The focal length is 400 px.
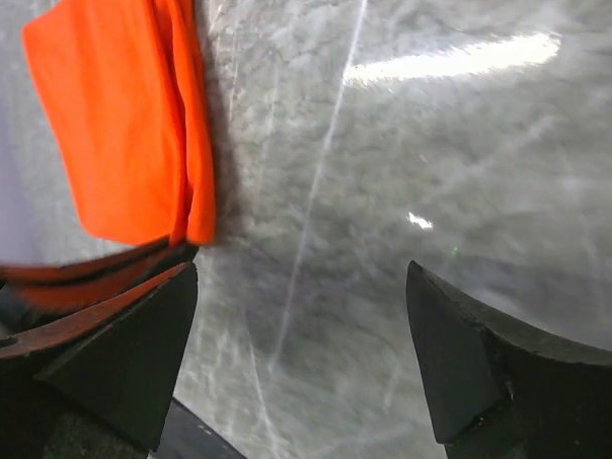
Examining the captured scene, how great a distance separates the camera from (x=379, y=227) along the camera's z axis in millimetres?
180

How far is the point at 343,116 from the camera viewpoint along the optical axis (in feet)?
0.585

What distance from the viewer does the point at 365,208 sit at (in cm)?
18.3

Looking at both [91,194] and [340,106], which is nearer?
[340,106]

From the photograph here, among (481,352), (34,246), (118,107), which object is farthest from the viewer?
(34,246)

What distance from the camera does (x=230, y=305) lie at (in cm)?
28.7

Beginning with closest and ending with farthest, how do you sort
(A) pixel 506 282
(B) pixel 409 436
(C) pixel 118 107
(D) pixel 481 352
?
(D) pixel 481 352 < (A) pixel 506 282 < (B) pixel 409 436 < (C) pixel 118 107

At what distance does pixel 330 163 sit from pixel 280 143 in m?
0.036

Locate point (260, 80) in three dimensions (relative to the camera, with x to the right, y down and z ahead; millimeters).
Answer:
(-24, -79, 209)

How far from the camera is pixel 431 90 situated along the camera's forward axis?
0.485 feet

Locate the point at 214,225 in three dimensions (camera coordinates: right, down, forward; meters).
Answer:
(-0.057, -0.003, 0.251)

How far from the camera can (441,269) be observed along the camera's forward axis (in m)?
0.163

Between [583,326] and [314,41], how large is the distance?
156 mm

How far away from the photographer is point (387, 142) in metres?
0.166

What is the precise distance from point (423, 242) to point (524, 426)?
10.6 cm

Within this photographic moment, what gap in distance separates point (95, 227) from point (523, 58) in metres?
0.357

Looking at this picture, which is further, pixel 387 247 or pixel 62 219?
pixel 62 219

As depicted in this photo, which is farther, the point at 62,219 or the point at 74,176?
the point at 62,219

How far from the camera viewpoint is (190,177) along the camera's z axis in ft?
0.778

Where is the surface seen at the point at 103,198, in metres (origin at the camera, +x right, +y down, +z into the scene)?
(-0.166, -0.026, 0.328)

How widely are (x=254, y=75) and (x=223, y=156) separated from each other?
2.27 inches

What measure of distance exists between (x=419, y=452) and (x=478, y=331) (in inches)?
5.73

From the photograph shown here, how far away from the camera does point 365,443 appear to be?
0.733ft
